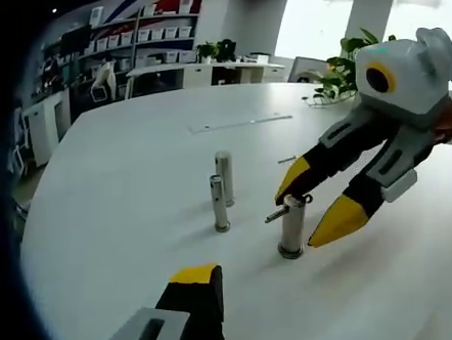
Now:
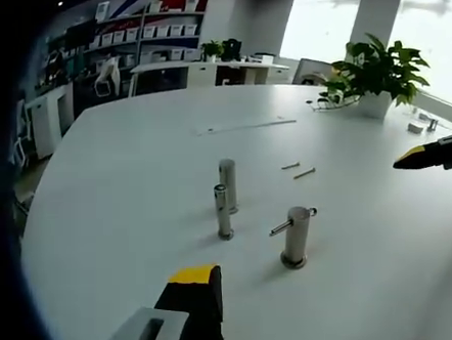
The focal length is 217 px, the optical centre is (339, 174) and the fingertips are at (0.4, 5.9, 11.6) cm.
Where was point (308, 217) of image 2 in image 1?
[304, 204]
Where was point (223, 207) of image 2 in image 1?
[219, 198]
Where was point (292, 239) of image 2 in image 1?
[289, 228]
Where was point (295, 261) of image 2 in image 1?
[292, 251]
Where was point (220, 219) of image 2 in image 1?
[216, 211]
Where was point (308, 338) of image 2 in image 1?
[307, 327]
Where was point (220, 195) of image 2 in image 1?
[216, 185]
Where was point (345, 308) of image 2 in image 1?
[344, 296]
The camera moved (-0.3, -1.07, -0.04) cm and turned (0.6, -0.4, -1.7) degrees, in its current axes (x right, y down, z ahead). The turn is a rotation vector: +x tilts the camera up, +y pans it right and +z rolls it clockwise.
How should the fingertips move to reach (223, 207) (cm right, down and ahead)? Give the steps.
Same point in image 1: (219, 198)
Lens distortion: too large to triangulate
Depth by eye ≈ 18.5 cm
Right of the camera ≈ -11.1 cm
Down from the camera ≈ 3.1 cm
From the fingertips = (right, down, depth) - fingertips = (-11.1, 3.1, 18.5) - (0.4, 5.9, 11.6) = (-11.5, -2.8, 6.9) cm
Between the fingers? no
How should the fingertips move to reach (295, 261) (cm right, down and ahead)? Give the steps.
Same point in image 1: (292, 251)
Lens distortion: small
With the camera's turn undone = (292, 251) rotated by (-0.6, 0.4, 1.7) degrees = (291, 252)
Disparity in y = 252 - 261 = -9 px, too small to triangulate
Depth by eye ≈ 19.9 cm
Right of the camera ≈ -4.4 cm
Down from the camera ≈ 8.6 cm
From the fingertips = (right, down, depth) - fingertips = (-4.4, 8.6, 19.9) - (0.4, 5.9, 11.6) = (-4.8, 2.7, 8.3) cm
Between the fingers? no
